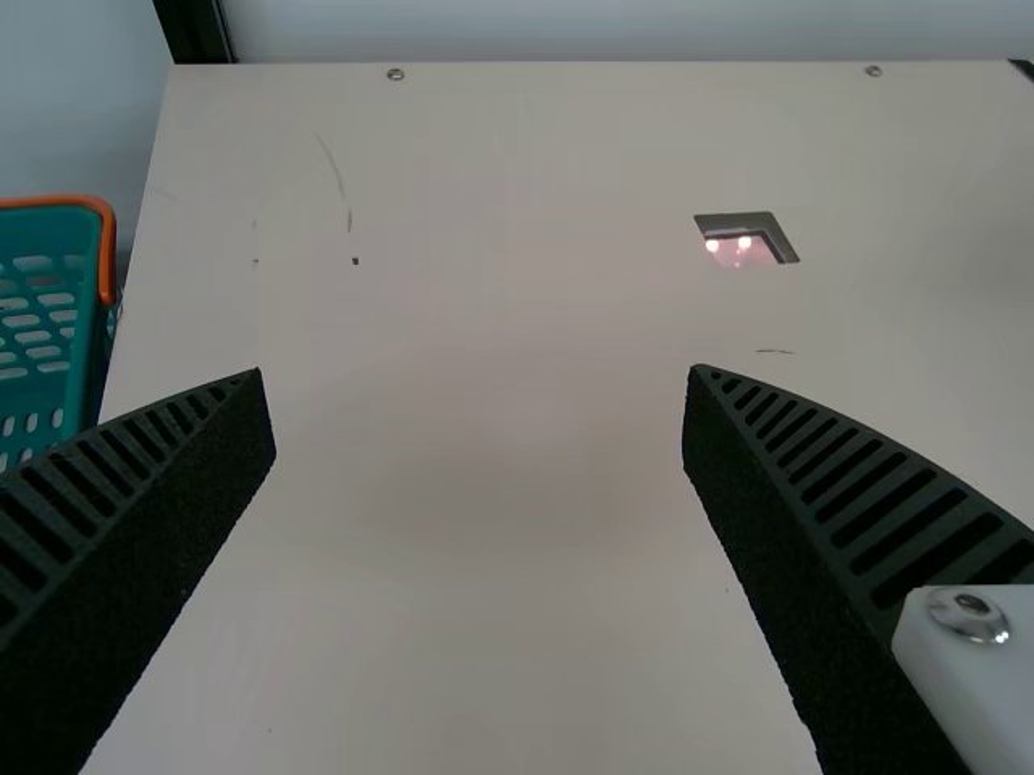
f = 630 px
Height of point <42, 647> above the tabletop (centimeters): 21.1
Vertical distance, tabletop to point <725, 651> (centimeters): 0.0
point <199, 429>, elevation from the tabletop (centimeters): 19.5
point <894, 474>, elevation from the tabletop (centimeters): 21.5
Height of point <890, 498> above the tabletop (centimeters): 21.6
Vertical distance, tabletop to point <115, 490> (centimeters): 20.4
